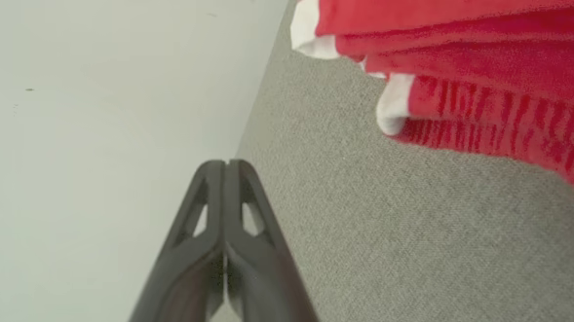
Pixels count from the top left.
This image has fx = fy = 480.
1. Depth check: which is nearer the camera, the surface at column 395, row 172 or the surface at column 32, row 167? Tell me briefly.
The nearer one is the surface at column 395, row 172.
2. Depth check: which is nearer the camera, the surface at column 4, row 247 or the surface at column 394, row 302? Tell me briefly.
The nearer one is the surface at column 394, row 302.
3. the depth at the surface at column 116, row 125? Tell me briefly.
24.9 in from the camera.
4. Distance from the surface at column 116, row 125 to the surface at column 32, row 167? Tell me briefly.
Around 5.6 in.
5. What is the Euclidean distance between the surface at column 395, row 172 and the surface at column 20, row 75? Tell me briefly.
Looks like 20.6 in.
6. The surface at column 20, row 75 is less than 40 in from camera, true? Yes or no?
Yes
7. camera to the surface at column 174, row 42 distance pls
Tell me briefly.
That's 22.7 in.
